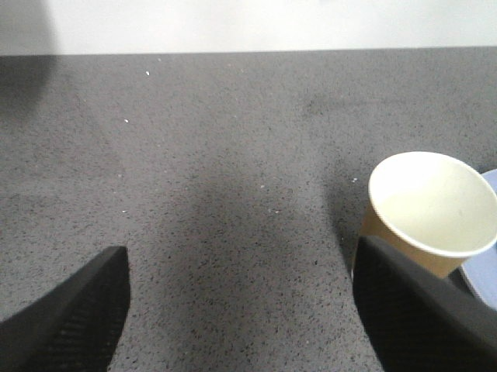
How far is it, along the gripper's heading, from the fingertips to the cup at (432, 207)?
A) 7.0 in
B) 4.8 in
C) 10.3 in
A)
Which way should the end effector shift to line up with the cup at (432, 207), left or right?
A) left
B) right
B)
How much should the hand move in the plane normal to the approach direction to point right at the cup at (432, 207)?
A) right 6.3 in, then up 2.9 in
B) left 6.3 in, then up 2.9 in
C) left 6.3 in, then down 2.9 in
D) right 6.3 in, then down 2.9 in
D)
